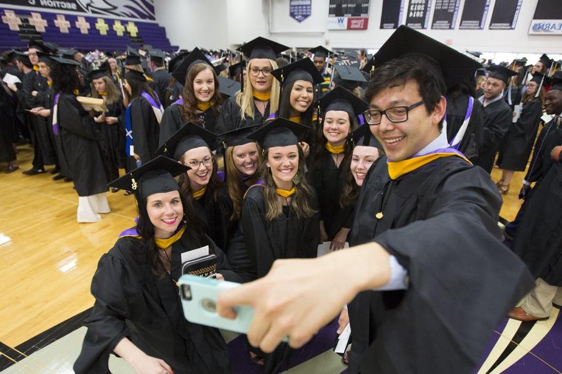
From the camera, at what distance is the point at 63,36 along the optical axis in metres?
14.9

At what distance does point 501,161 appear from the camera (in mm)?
5336

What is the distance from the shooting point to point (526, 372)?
2.31 meters

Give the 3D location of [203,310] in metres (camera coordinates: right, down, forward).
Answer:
(-0.14, 0.23, 0.56)

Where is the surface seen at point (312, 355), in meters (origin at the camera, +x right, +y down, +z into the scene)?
(0.26, 1.40, 2.48)

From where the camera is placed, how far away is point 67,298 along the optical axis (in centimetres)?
299

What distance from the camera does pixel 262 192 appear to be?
89.4 inches

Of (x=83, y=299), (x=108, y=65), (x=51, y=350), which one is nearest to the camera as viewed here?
(x=51, y=350)

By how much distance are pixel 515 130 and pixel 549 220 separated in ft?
11.1

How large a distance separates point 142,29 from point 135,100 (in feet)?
59.8

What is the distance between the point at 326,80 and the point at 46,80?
5.66 m

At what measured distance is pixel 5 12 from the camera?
1291 cm

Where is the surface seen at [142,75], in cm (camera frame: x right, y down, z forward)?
(-197, -160, 428)

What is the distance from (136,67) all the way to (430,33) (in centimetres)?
1161

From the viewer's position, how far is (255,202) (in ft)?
7.27

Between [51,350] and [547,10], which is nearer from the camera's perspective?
[51,350]

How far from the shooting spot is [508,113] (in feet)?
13.6

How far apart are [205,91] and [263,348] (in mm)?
3265

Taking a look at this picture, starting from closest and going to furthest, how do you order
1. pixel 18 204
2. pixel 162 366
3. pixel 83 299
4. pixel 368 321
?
pixel 368 321, pixel 162 366, pixel 83 299, pixel 18 204

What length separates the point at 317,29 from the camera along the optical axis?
1473 cm

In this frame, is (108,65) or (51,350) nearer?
(51,350)

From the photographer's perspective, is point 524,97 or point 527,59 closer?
point 524,97

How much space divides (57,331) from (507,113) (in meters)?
5.78
